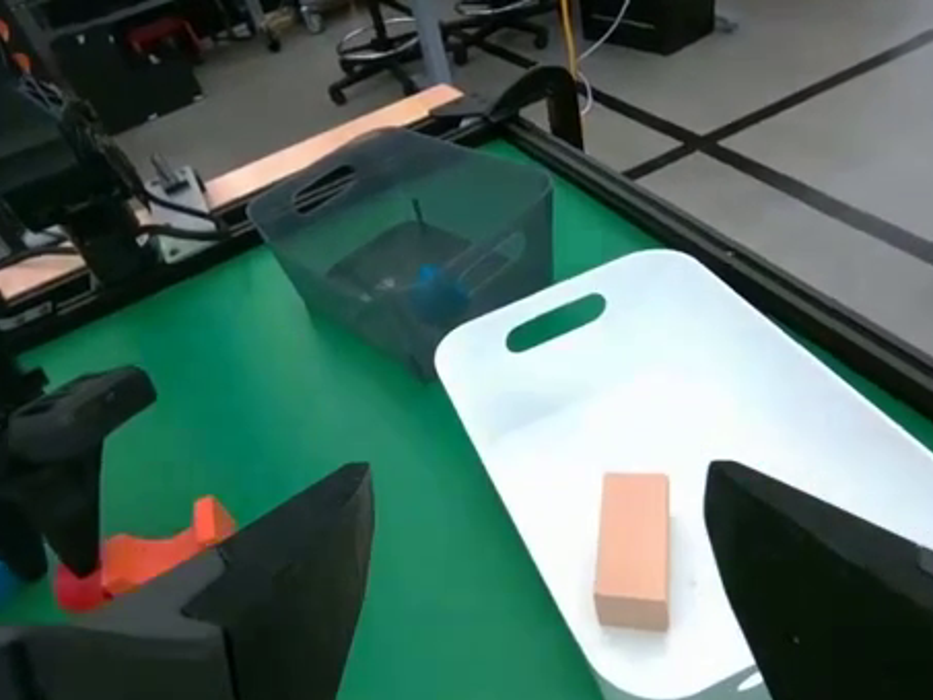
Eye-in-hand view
### Quick one: is the tan block at 635,544 under 1 centimetre wide? Return a boolean.
false

### How long does the tan block at 635,544 measure from end to end? No need to be exact. Spell it out.
seven centimetres

### Tell me the distance from the viewpoint to the tan block at 635,544. No need to be exact. Spell it out.
twenty-eight centimetres

